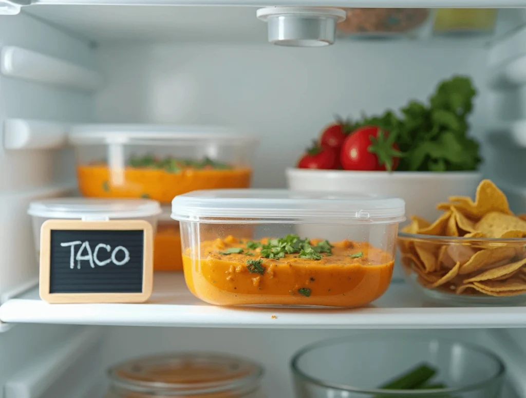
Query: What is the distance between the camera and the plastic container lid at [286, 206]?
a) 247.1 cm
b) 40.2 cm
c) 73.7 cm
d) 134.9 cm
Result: c
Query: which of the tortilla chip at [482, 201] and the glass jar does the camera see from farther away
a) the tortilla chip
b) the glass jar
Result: b
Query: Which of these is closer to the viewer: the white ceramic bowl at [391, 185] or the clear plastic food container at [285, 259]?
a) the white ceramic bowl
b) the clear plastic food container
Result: b
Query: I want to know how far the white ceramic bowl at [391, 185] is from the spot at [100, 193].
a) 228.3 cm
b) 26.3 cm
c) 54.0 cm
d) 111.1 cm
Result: b
